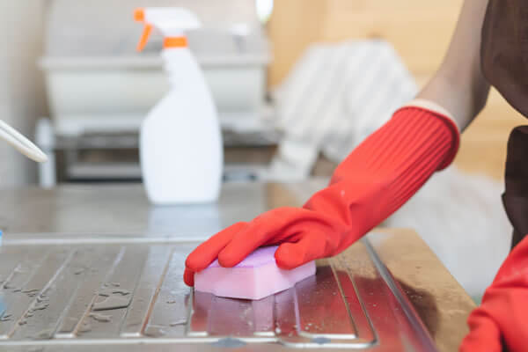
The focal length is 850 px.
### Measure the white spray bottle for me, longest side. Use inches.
9.4 in

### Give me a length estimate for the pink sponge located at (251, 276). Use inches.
4.1 in

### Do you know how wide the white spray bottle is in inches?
3.7 in

